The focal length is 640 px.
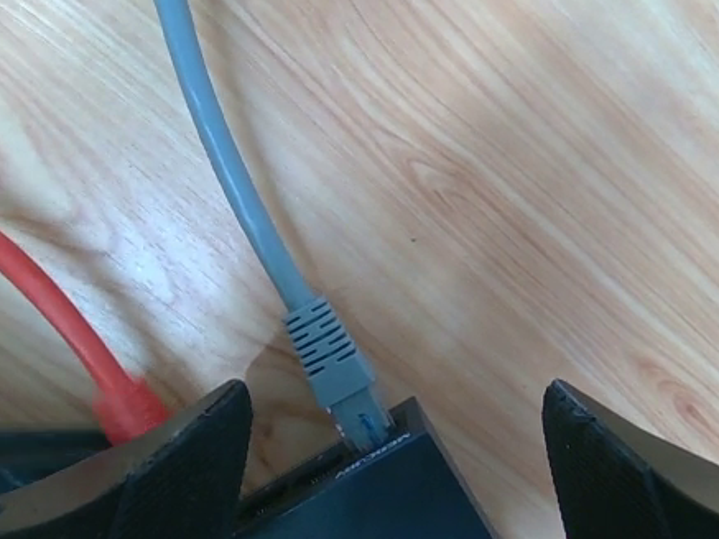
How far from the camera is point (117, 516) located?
0.265ft

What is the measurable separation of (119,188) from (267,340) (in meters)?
0.05

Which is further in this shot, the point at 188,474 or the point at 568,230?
the point at 568,230

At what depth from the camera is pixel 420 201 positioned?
0.490 ft

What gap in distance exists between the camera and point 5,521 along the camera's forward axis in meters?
0.07

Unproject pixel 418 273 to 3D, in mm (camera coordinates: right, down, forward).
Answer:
(14, 1, 151)

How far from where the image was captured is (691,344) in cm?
15.3

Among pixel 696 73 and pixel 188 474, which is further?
pixel 696 73

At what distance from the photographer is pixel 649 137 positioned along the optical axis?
149 mm

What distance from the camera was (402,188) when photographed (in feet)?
0.49

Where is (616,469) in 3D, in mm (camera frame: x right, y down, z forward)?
(41, 32, 97)

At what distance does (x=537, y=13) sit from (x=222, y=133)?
76 mm

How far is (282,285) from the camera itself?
0.465 ft

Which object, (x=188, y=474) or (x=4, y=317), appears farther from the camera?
(x=4, y=317)

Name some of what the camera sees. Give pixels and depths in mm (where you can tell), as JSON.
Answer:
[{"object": "grey plug", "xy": [329, 352], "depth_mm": 136}, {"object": "red cable", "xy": [5, 258]}]

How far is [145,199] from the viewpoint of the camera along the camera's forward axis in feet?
0.49

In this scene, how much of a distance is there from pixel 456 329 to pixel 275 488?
57mm

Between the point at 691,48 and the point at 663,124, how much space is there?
0.02m
